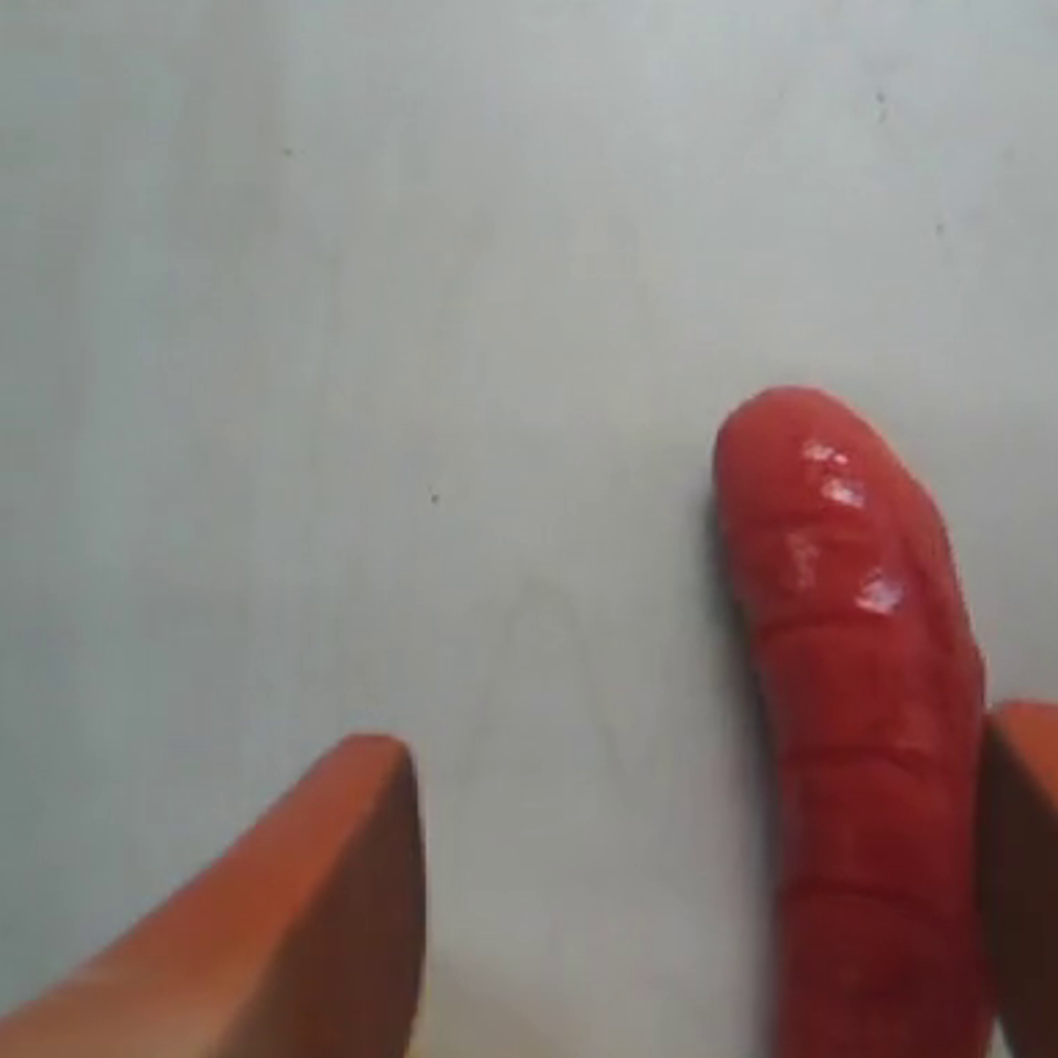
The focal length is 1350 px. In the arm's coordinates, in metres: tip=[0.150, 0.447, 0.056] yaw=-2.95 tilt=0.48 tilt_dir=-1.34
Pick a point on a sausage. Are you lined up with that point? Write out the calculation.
Sausage: at (861, 765)
Going straight down, the gripper lands at: (701, 760)
Error right in the image ≈ 0.019 m
Error up in the image ≈ 0.002 m
Image right, in the arm's axes = (cos(yaw), sin(yaw)) = (cos(-2.95), sin(-2.95)) = (-0.982, -0.190)
Image up, in the arm's axes = (-sin(yaw), cos(yaw)) = (0.190, -0.982)
Move = error right · image right + error up · image up = 0.019 · (-0.982, -0.190) + 0.002 · (0.190, -0.982) = (-0.018, -0.006) m
New position = tip + move = (0.150, 0.447) + (-0.018, -0.006) = (0.132, 0.441) m
Length of the move = √((-0.018)² + (-0.006)²) = 0.019 m
Lined up (within 0.02 m)? 0.019 < 0.02, so yes
